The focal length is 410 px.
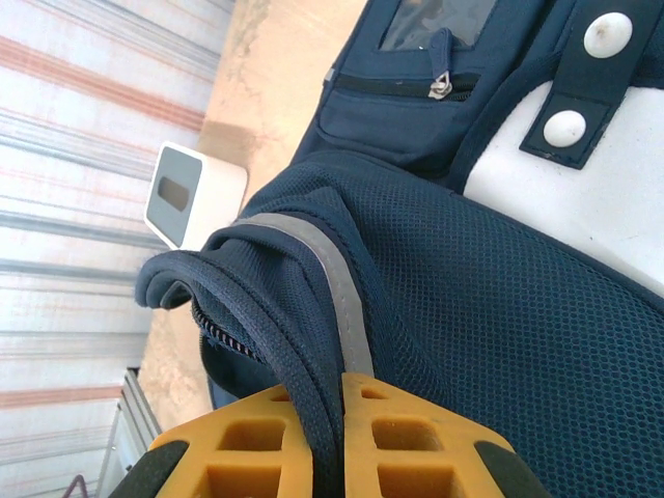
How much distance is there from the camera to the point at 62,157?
0.600m

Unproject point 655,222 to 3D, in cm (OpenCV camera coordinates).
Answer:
(10.7, -0.8, 13.4)

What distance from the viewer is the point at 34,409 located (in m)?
0.684

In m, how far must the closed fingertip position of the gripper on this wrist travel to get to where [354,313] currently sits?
0.026

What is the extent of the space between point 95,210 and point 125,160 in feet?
0.301

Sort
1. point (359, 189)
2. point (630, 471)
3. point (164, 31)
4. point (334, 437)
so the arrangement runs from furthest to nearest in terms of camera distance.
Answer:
point (164, 31), point (359, 189), point (630, 471), point (334, 437)

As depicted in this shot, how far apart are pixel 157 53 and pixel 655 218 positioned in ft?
2.278

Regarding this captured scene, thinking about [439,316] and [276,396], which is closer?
[276,396]

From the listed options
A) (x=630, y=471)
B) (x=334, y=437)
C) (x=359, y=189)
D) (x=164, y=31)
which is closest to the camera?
(x=334, y=437)

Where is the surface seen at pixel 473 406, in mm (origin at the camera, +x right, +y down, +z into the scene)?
(48, 53, 135)

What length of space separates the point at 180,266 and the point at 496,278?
0.113 meters

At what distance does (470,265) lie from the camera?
0.502 feet

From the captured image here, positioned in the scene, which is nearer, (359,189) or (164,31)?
(359,189)

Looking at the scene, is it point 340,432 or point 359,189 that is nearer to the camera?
point 340,432

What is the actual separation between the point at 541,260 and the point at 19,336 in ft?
2.485

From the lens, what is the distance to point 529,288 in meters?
0.146

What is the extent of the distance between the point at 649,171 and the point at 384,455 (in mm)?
136

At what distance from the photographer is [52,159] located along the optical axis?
0.593m

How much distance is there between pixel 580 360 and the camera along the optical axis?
0.434 ft

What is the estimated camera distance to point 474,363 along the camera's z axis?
141mm

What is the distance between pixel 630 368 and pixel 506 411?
40 mm

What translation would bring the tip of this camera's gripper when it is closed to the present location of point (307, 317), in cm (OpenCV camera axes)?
(-0.5, -1.9, -0.6)

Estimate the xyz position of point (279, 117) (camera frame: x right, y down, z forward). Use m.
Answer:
(-0.059, -0.153, 0.486)

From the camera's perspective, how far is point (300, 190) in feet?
0.605

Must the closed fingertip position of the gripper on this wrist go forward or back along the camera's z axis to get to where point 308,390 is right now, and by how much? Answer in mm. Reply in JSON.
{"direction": "back", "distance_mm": 28}

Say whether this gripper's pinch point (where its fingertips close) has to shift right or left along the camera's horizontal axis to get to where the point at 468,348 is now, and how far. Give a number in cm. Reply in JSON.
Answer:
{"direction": "right", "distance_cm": 4.8}

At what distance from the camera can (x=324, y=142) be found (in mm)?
277
